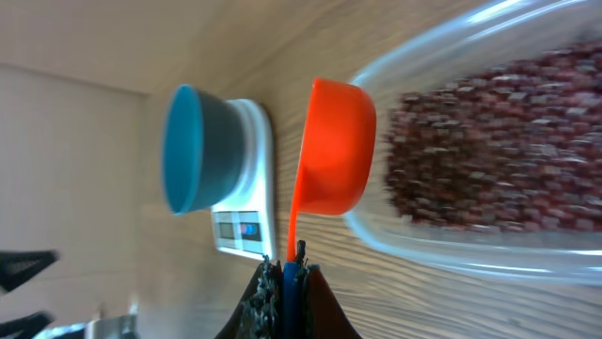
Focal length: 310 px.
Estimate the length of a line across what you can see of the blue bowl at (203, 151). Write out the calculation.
Real size ≈ 13.5 cm
Edges: (203, 92), (203, 207)
Size in pixels = 207 - 92 = 115 px
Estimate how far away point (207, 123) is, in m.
0.334
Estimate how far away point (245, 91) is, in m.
0.480
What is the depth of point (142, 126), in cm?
108.7
